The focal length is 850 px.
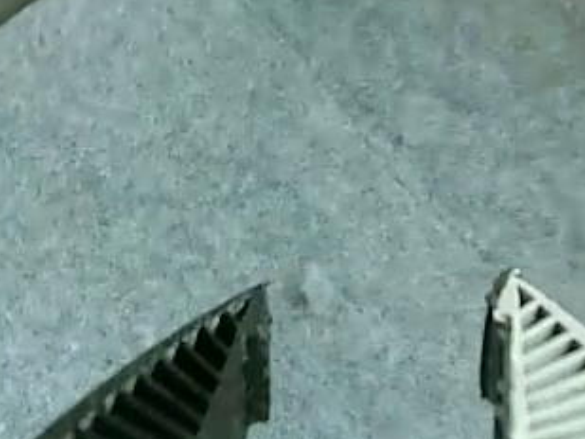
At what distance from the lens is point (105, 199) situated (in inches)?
13.49

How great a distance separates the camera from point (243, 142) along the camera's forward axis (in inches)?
13.49

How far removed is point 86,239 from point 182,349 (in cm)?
23.6

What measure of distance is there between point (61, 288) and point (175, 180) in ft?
0.196

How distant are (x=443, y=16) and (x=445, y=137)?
5.5 cm

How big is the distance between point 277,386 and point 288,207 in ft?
0.224

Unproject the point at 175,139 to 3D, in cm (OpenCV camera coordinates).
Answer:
(-4.8, -3.3, 34.7)

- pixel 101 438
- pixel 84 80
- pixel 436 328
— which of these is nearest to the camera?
pixel 101 438

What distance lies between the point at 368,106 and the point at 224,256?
83 millimetres

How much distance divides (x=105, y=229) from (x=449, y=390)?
145 mm

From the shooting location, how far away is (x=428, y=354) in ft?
1.014

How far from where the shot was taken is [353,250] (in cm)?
32.4

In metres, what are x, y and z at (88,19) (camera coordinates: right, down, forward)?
(-0.088, -0.086, 0.369)

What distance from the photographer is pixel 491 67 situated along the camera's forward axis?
340 millimetres

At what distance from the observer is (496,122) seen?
0.333 metres

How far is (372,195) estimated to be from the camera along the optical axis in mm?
329

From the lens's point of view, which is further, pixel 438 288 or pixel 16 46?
pixel 16 46

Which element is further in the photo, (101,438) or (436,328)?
(436,328)

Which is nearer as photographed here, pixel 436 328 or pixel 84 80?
pixel 436 328

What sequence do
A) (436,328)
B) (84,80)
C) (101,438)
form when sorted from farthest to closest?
(84,80)
(436,328)
(101,438)

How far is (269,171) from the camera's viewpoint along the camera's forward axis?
0.338m

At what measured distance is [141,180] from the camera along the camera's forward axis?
13.52 inches

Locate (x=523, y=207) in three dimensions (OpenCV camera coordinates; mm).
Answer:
(87, -5, 321)
